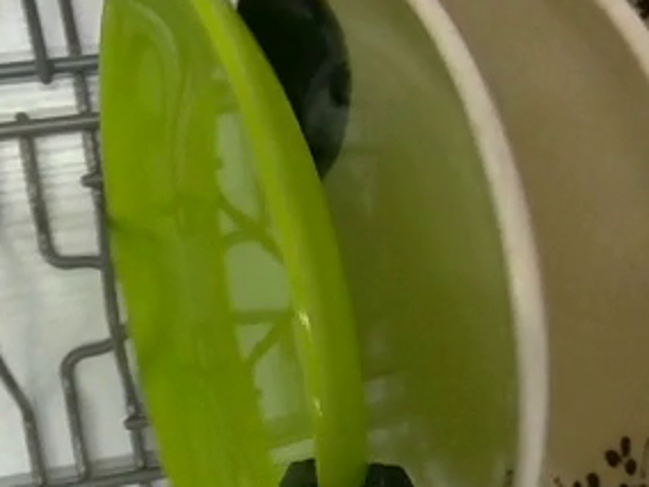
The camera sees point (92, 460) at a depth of 25.8 cm.
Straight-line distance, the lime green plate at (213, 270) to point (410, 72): 7.1 cm.
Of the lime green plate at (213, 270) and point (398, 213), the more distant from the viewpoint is the lime green plate at (213, 270).
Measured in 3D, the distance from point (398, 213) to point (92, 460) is 14.3 cm.
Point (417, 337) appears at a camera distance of 16.1 cm.
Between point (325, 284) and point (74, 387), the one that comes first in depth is point (325, 284).
